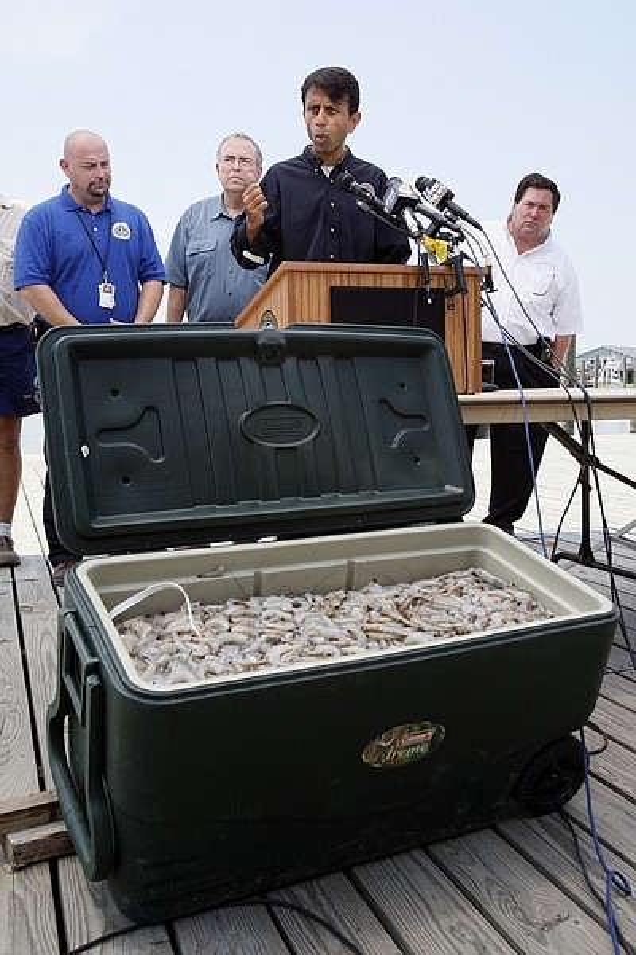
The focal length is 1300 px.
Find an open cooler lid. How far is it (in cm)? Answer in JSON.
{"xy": [247, 432], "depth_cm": 246.5}
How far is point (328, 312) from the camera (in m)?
2.972
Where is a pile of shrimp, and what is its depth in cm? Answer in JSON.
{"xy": [318, 624], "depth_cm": 231.9}
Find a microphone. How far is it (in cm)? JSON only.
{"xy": [415, 202], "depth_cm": 305.5}
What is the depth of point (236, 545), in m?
2.502
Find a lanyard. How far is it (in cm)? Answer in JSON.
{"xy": [96, 244], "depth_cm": 405.7}
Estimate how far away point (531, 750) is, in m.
2.311
